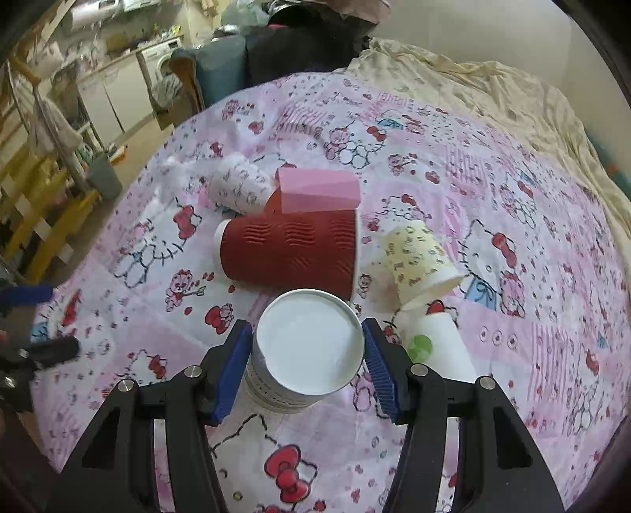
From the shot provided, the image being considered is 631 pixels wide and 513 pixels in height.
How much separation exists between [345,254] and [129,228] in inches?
11.80

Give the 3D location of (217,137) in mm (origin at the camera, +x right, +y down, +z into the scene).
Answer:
(-156, -222, 373)

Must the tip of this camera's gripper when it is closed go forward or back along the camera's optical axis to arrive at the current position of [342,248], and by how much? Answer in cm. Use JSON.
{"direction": "forward", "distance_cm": 5.2}

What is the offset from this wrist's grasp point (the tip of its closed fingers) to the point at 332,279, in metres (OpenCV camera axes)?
(0.020, -0.023, 0.059)

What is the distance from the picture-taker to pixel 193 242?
279 mm

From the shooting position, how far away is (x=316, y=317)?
0.382 ft

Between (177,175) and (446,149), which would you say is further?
(446,149)

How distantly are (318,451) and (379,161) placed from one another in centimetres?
40.0

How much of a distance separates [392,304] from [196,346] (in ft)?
0.66

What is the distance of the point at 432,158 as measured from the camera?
14.14 inches

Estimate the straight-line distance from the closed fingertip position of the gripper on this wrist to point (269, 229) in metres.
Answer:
0.10

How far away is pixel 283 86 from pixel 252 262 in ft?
1.41

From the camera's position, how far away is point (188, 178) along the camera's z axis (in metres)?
0.32

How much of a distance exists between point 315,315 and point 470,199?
34.0 centimetres

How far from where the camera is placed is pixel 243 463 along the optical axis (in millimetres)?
147

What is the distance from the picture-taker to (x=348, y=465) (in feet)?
0.50

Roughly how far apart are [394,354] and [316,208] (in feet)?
0.65

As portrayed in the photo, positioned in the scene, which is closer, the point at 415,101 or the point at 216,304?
the point at 216,304

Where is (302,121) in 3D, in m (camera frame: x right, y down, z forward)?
(-0.005, -0.261, 0.399)

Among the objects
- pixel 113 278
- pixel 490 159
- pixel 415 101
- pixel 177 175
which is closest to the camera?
pixel 113 278

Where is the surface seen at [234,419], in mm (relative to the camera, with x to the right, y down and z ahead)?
(-64, 140, 177)

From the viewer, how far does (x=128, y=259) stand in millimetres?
245

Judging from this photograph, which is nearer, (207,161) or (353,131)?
(207,161)

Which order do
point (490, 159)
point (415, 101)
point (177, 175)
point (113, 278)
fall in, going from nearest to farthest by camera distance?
point (113, 278) → point (177, 175) → point (490, 159) → point (415, 101)

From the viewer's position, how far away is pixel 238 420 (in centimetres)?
17.7

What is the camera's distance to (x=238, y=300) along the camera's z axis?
239mm

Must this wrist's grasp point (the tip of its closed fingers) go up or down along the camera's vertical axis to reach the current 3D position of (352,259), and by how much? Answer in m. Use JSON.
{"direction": "up", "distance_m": 0.038}
